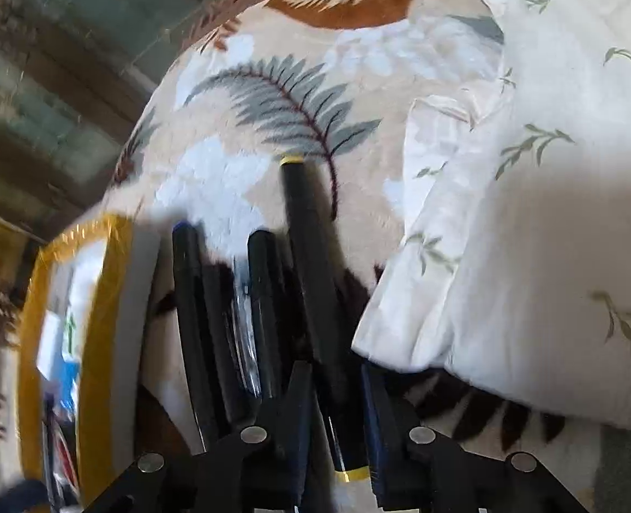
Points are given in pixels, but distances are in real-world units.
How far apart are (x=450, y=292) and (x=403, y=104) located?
0.108m

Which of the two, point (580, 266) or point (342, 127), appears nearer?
point (580, 266)

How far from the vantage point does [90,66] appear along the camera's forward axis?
83.2cm

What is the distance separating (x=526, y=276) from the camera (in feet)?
0.245

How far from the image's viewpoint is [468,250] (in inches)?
3.45

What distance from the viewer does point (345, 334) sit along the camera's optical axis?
120 mm

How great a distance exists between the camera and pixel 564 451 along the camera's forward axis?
0.071 meters

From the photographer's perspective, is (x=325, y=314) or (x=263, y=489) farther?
(x=325, y=314)

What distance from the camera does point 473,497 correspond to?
5.1cm

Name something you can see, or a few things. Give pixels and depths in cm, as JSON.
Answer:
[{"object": "yellow-banded pen", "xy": [317, 286], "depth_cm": 12.8}]

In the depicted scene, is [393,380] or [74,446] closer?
[393,380]

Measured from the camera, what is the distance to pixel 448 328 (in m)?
0.090

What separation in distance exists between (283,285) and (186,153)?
0.159 metres

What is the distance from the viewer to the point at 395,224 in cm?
13.3

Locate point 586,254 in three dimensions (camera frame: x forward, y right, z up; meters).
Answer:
(0.062, 0.065, 0.003)

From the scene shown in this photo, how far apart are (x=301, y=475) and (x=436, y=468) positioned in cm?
3.1

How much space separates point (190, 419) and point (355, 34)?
0.264 metres

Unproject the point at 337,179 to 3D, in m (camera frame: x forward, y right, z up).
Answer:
(0.158, 0.010, 0.037)
